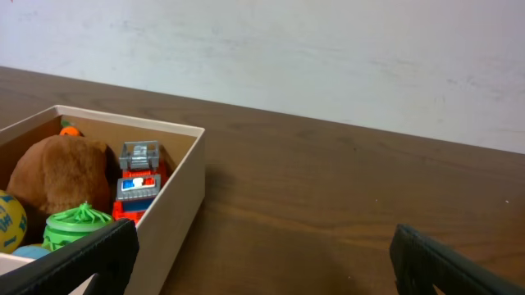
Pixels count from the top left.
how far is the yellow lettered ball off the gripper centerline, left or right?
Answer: left by 19.0 centimeters
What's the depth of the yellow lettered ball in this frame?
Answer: 20.2 centimeters
